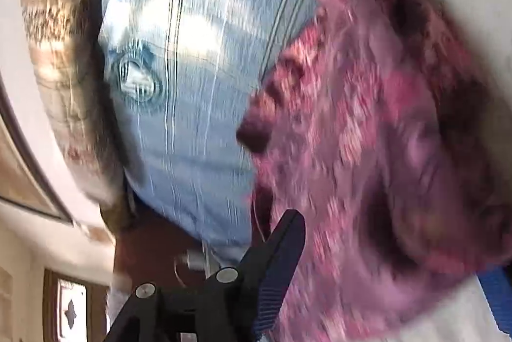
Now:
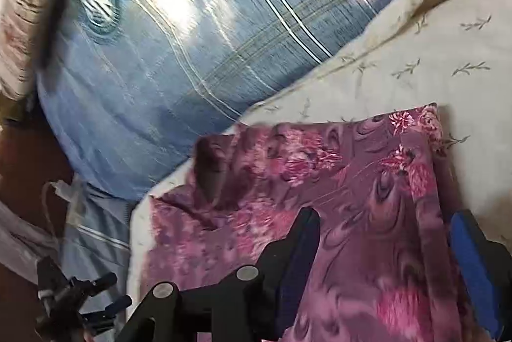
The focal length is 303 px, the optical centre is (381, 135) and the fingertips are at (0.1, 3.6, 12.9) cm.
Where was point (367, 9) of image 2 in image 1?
out of view
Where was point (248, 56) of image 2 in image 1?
[284, 34]
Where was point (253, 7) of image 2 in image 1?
out of view
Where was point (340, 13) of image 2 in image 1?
out of view
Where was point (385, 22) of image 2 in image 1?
out of view
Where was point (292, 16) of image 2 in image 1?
out of view
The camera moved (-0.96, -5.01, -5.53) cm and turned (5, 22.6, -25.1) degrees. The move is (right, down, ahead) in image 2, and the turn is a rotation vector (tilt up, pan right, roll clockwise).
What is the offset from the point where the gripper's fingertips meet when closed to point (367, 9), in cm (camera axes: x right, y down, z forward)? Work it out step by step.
Same point in image 1: out of view, so can't triangulate
Estimated depth ≈ 27.1 cm
Right of the camera ≈ -1.3 cm
Down from the camera ≈ -12.0 cm
Offset = (right, down, depth) - fingertips = (-1.3, -12.0, 27.1) - (0.1, 3.6, 12.9) = (-1.4, -15.6, 14.2) cm
If I closed now, would that point be between the fingertips? no
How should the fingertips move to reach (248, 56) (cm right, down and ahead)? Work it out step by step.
Same point in image 1: (284, 34)
Lens distortion: noticeable, but triangulation still works here
With the camera's turn undone = (284, 34) rotated by (-5, -22.6, 25.1) degrees = (197, -20)
Disparity in y = -20 - 56 = -76 px
Pixels from centre = -20 - 135 = -155 px
Depth = (focal length · move down - pixels from centre · move ahead) / disparity = (303 · (-5.01) - (-155) · (-5.53)) / (-76) = (-1518.03 - 857.15) / (-76) = -2375.18 / (-76) = 31.3 cm
Right of the camera ≈ -15.2 cm
Down from the camera ≈ -8.9 cm
Offset = (right, down, depth) - fingertips = (-15.2, -8.9, 31.3) - (0.1, 3.6, 12.9) = (-15.3, -12.5, 18.4) cm
If I closed now, would that point be between the fingertips? no
